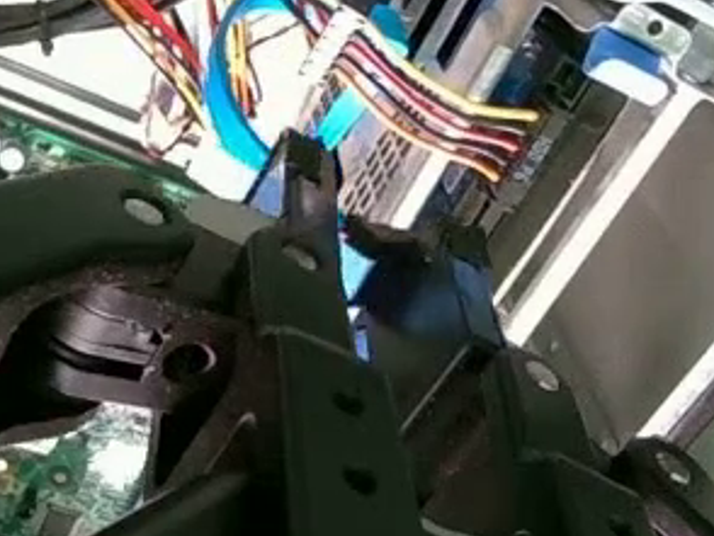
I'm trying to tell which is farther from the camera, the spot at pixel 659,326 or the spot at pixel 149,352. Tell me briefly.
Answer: The spot at pixel 659,326, I'd say.
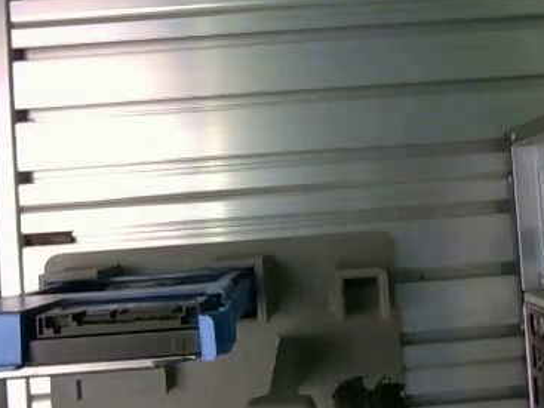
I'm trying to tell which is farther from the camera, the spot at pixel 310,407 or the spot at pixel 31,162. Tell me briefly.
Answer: The spot at pixel 31,162, I'd say.
